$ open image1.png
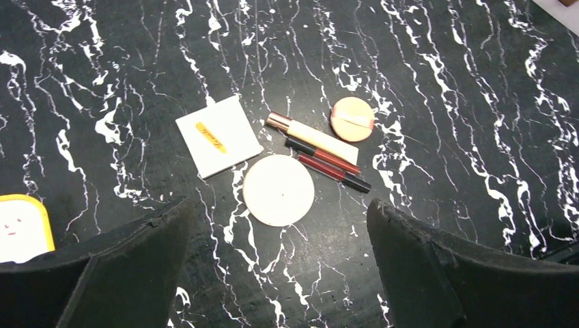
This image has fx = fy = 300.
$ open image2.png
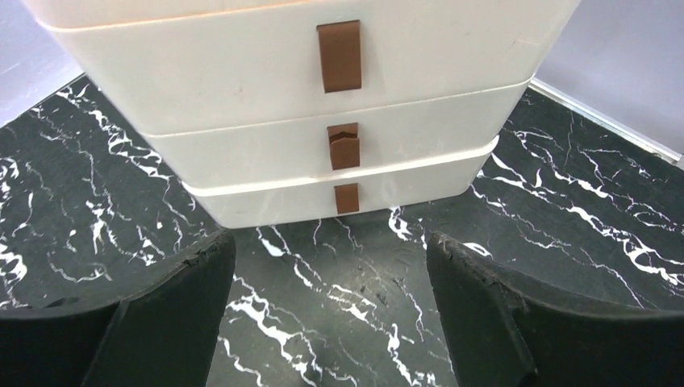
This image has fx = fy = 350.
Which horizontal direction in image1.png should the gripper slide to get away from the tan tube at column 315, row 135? left
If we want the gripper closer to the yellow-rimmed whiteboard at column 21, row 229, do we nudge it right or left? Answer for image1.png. left
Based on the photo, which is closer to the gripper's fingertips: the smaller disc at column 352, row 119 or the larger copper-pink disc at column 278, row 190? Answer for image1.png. the larger copper-pink disc
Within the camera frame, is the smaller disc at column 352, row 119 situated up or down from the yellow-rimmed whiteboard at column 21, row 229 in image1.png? up
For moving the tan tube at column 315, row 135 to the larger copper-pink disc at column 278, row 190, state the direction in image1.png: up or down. down
